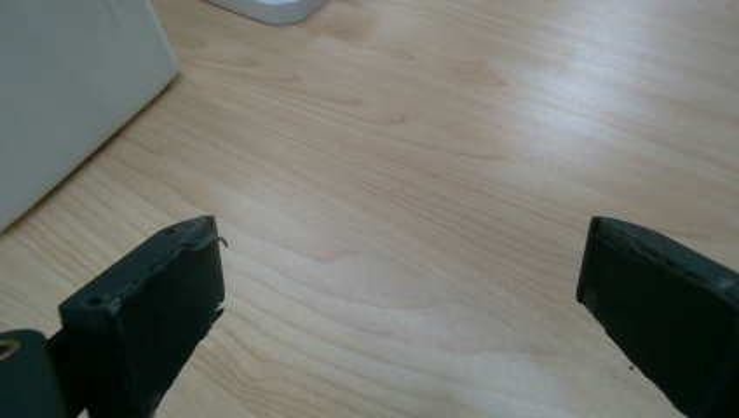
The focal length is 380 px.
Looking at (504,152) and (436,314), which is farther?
(504,152)

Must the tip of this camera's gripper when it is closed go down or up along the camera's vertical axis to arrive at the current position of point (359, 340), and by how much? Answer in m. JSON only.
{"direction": "down", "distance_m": 0.054}

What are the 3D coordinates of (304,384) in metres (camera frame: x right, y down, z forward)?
(-0.028, 0.076, 0.163)

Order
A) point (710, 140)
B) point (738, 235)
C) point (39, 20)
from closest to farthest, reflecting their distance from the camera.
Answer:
point (39, 20), point (738, 235), point (710, 140)

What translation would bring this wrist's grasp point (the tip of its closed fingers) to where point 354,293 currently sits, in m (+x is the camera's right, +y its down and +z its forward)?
(-0.016, 0.035, 0.071)

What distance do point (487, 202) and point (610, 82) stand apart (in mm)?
139

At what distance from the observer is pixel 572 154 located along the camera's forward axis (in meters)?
0.226

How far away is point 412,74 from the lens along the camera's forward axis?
0.263m

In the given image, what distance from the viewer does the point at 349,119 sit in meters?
0.241

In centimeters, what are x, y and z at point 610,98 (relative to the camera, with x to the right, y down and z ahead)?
(16.1, -7.3, 24.9)

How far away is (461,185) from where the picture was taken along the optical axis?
215mm

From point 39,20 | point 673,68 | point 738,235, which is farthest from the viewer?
point 673,68

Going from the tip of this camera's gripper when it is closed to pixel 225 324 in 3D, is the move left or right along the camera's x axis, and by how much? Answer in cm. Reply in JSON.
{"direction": "left", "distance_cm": 7.5}

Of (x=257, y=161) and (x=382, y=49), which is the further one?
(x=382, y=49)

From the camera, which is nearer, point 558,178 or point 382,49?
point 558,178

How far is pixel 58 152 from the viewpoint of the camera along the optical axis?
0.673 feet

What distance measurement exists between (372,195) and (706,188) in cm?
18.9

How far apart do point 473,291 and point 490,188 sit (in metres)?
0.062

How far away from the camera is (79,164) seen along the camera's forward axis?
8.64 inches

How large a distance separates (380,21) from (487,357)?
0.250 metres

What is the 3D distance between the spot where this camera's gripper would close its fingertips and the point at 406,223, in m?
0.091

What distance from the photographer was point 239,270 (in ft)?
0.622

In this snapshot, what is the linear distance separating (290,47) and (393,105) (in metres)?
0.095

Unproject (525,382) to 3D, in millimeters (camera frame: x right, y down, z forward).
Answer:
(68, 75, 162)

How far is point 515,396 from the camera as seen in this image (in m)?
0.160

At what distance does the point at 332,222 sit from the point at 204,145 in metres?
0.097

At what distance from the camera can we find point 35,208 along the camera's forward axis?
0.210 meters
